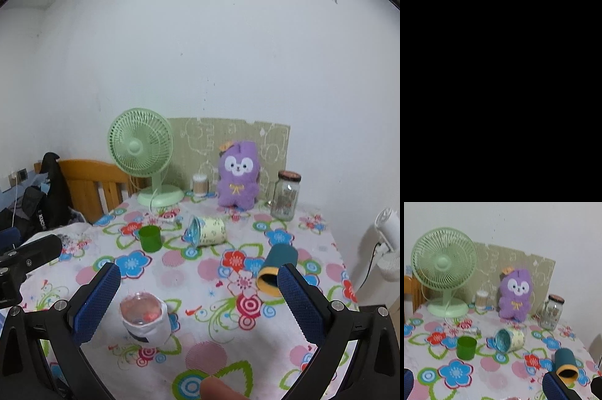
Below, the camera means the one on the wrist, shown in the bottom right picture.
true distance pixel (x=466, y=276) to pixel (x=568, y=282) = 51.1 cm
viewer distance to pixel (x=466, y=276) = 51.6 cm
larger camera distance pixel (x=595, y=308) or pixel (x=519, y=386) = pixel (x=595, y=308)
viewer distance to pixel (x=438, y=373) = 31.1 cm
